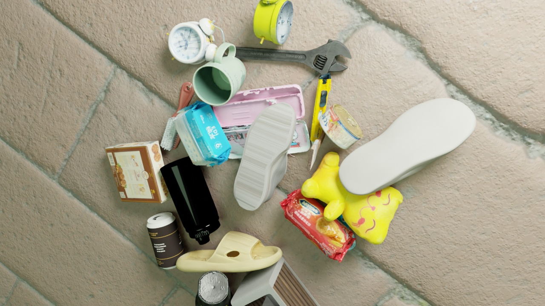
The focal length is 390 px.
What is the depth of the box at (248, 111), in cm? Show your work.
Edge pixels: (214, 114), (304, 102)
True size across the view: about 19.4 cm
Size in pixels = sqrt((304 - 214)^2 + (114 - 102)^2) = 91 px
Depth = focal length * true size / size in pixels = 390 * 19.4 / 91 = 83.1 cm
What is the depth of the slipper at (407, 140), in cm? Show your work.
Edge pixels: (341, 184), (468, 107)
True size across the view: about 28.6 cm
Size in pixels = sqrt((468 - 341)^2 + (184 - 107)^2) = 149 px
Depth = focal length * true size / size in pixels = 390 * 28.6 / 149 = 74.9 cm
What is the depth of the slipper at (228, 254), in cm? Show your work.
Edge pixels: (179, 257), (282, 256)
True size across the view: about 24.2 cm
Size in pixels = sqrt((282 - 179)^2 + (257 - 256)^2) = 103 px
Depth = focal length * true size / size in pixels = 390 * 24.2 / 103 = 91.6 cm
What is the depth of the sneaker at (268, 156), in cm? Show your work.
Edge pixels: (279, 102), (251, 210)
True size across the view: about 23.5 cm
Size in pixels = sqrt((279 - 251)^2 + (210 - 102)^2) = 112 px
Depth = focal length * true size / size in pixels = 390 * 23.5 / 112 = 81.8 cm
